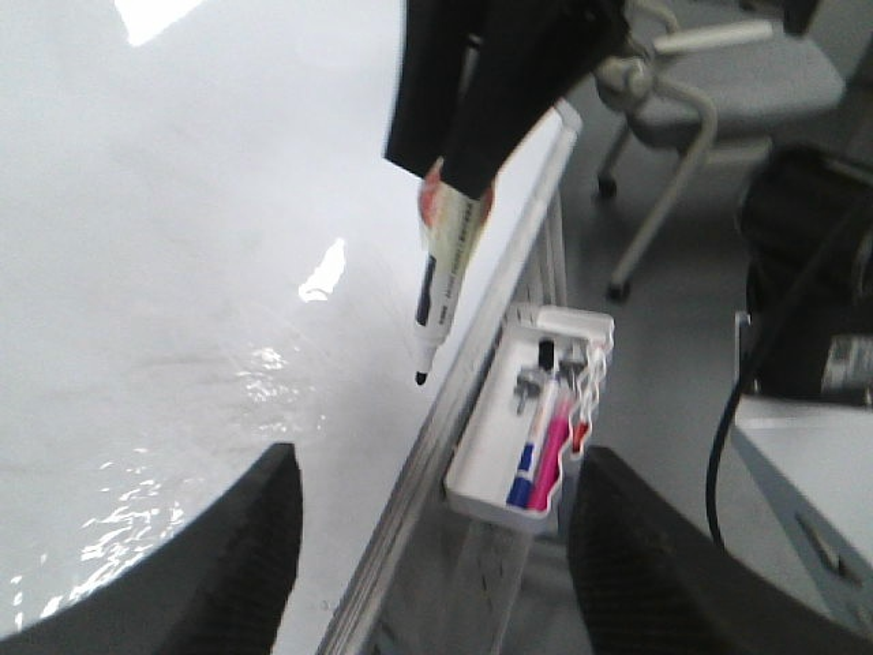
Operator: Left/right offset of the marker @ (445, 266) with respect to the end effector? Tell me briefly.
Robot: Approximately 5 millimeters right.
Operator: How far laterally do the gripper fingers have to travel to be aligned with the whiteboard @ (164, 244)? Tell me briefly.
Robot: Something like 133 millimeters left.
Operator: Does the rail @ (450, 396) appear on the left or right relative to the tool tip? Tell me briefly.
Robot: Right!
